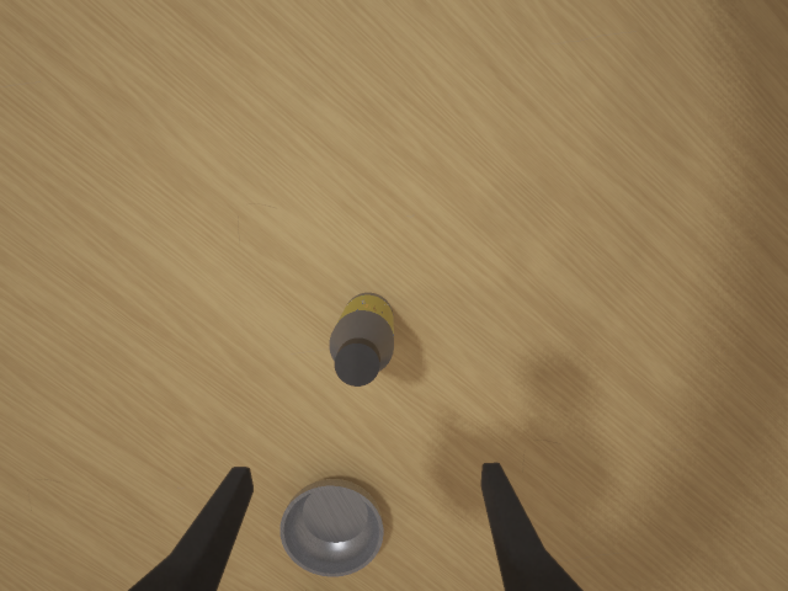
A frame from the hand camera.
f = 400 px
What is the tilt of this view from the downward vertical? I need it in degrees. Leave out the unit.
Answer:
10
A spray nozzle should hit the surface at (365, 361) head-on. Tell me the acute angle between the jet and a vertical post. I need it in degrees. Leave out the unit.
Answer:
0
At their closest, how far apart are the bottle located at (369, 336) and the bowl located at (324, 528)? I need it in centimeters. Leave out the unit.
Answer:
14
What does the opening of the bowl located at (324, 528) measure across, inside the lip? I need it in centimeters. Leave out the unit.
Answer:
10
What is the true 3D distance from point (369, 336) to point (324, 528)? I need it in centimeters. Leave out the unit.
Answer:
28
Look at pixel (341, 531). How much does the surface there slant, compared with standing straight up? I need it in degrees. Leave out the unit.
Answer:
90
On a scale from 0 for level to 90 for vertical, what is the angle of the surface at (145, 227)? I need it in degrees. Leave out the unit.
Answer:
0
